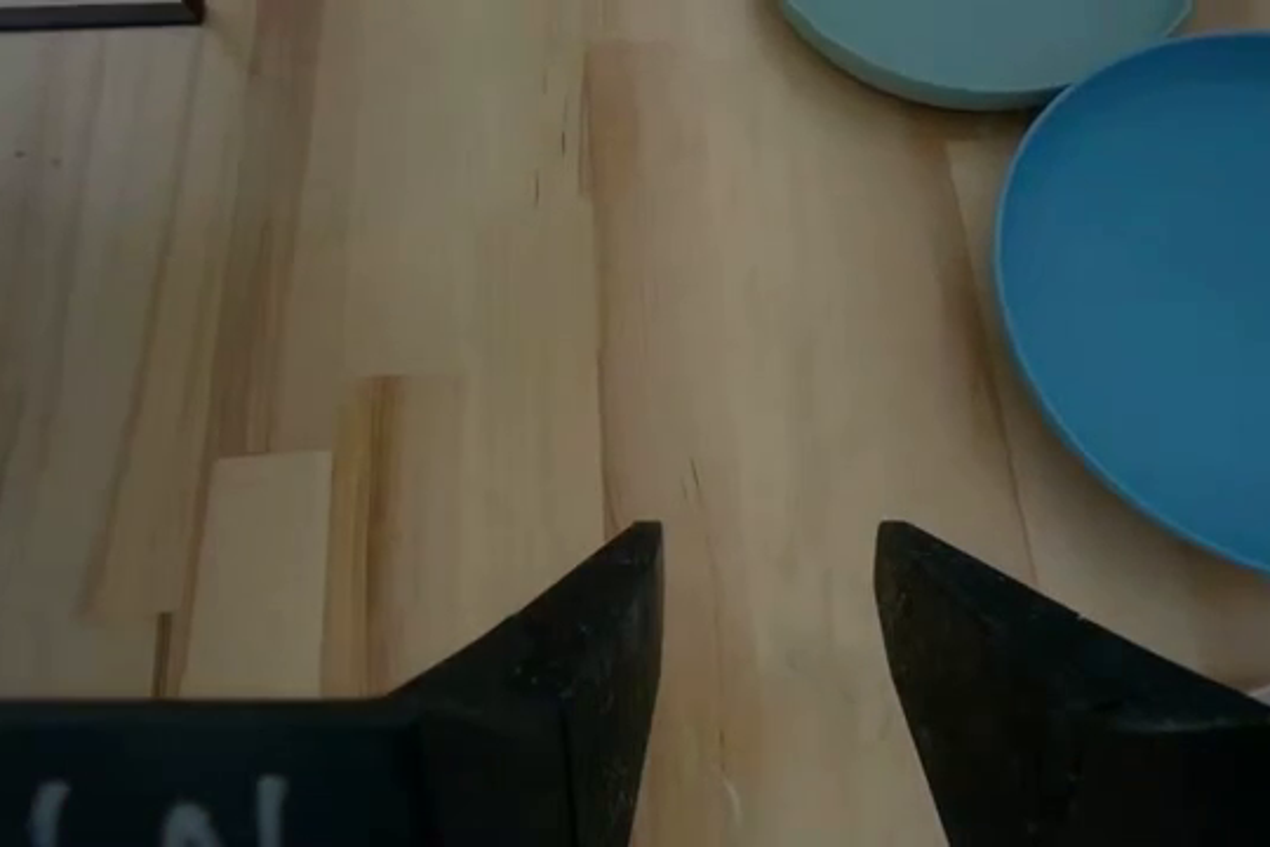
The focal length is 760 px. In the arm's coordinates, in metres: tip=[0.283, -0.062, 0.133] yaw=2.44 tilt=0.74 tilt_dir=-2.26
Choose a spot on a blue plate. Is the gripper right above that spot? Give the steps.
Blue plate: at (1228, 231)
Where the gripper would land: (755, 660)
Gap right in the image ≈ 0.176 m
Gap up in the image ≈ 0.149 m
Image right, in the arm's axes = (cos(yaw), sin(yaw)) = (cos(2.44), sin(2.44)) = (-0.764, 0.645)
Image up, in the arm's axes = (-sin(yaw), cos(yaw)) = (-0.645, -0.764)
Move = gap right × image right + gap up × image up = 0.176 × (-0.764, 0.645) + 0.149 × (-0.645, -0.764) = (-0.231, 0.000) m
Target = tip + move = (0.283, -0.062) + (-0.231, 0.000) = (0.052, -0.062) m
Distance to move = √((-0.231)² + 0.000²) = 0.231 m
Lined up (within 0.02 m)? 0.231 ≥ 0.02, so no
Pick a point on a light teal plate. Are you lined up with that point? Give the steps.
Light teal plate: at (960, 55)
Where the gripper would land: (755, 660)
Gap right in the image ≈ 0.088 m
Gap up in the image ≈ 0.232 m
Image right, in the arm's axes = (cos(yaw), sin(yaw)) = (cos(2.44), sin(2.44)) = (-0.764, 0.645)
Image up, in the arm's axes = (-sin(yaw), cos(yaw)) = (-0.645, -0.764)
Move = gap right × image right + gap up × image up = 0.088 × (-0.764, 0.645) + 0.232 × (-0.645, -0.764) = (-0.217, -0.120) m
Target = tip + move = (0.283, -0.062) + (-0.217, -0.120) = (0.066, -0.182) m
Distance to move = √((-0.217)² + (-0.120)²) = 0.248 m
Lined up (within 0.02 m)? 0.248 ≥ 0.02, so no
